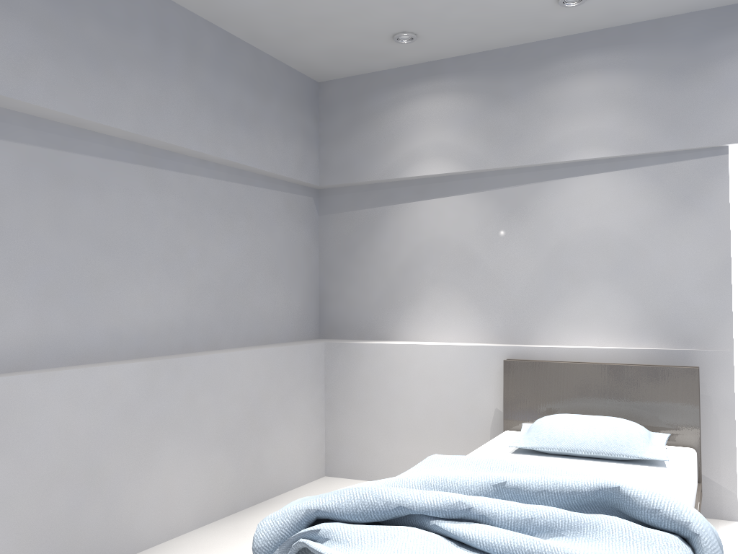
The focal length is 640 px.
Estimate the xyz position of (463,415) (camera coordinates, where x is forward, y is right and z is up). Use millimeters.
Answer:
(3952, 586, -858)

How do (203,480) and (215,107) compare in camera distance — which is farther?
(215,107)

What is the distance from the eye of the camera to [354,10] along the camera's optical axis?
136 inches

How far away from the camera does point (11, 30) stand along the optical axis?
2537 millimetres

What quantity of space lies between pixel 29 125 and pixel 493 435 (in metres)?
2.96

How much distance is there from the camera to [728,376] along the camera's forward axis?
3410 millimetres

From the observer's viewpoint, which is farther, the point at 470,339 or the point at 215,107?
the point at 470,339

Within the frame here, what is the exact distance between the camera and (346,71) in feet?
14.4

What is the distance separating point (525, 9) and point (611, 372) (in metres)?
2.03

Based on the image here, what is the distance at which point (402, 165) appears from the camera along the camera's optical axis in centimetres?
428

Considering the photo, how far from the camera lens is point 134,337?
3.22 meters

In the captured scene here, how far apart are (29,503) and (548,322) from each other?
9.38 ft

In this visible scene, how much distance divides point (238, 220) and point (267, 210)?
0.30 meters

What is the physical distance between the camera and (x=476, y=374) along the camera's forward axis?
155 inches

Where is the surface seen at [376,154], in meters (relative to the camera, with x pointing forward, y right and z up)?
(4.37, 0.05, 0.84)

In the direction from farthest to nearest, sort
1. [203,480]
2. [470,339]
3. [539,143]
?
[470,339]
[539,143]
[203,480]

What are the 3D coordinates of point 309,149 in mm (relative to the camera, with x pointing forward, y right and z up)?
(4475, -416, 891)

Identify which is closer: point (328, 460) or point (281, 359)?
point (281, 359)

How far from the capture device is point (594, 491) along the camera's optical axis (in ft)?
6.78

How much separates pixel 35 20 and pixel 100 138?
59cm

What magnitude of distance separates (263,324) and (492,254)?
5.03ft

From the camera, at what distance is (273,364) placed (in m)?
3.88

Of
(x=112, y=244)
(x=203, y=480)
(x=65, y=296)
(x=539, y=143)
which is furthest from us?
(x=539, y=143)
